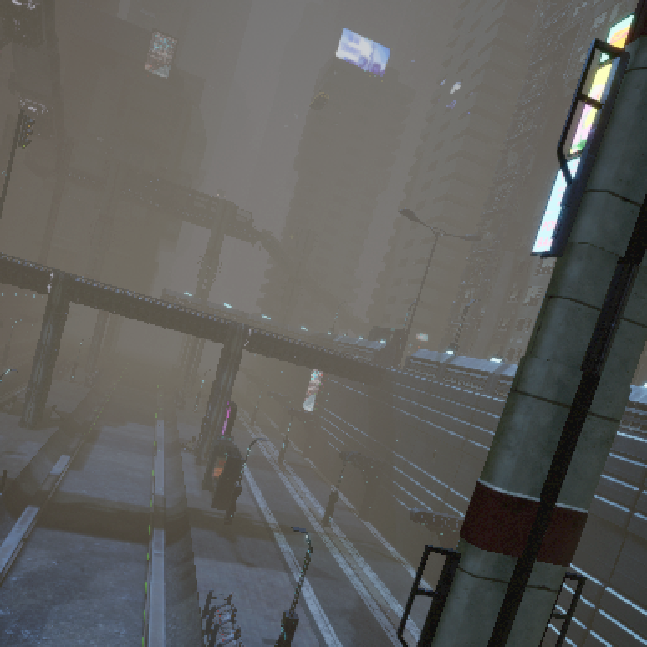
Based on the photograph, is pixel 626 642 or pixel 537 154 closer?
pixel 626 642

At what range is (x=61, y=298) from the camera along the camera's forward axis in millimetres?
38774

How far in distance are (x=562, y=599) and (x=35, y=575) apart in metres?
22.9

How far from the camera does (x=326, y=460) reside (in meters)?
52.9

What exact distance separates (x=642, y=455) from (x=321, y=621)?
15090 millimetres

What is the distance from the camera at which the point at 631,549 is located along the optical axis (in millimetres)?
20574

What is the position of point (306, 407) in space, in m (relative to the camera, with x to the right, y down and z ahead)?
(-2.09, 10.19, 62.08)

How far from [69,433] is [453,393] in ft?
103

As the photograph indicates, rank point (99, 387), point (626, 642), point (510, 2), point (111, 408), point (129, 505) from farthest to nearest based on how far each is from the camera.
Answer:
point (510, 2) → point (99, 387) → point (111, 408) → point (129, 505) → point (626, 642)

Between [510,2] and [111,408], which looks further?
[510,2]

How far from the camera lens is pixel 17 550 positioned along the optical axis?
22342 mm

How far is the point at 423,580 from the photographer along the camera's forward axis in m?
31.3

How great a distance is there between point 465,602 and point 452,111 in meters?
86.9

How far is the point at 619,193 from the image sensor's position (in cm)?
979

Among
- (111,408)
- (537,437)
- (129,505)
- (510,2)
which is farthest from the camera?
(510,2)

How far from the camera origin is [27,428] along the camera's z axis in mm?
38280

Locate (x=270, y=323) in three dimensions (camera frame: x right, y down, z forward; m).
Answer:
(-7.96, 0.57, 78.08)

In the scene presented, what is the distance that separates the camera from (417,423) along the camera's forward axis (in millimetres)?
38293

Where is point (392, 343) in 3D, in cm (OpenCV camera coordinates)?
(670, 244, 5442)

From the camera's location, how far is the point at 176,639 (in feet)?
63.4

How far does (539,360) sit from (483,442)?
22639mm

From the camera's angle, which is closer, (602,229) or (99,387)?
(602,229)

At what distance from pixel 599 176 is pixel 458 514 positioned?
82.0ft
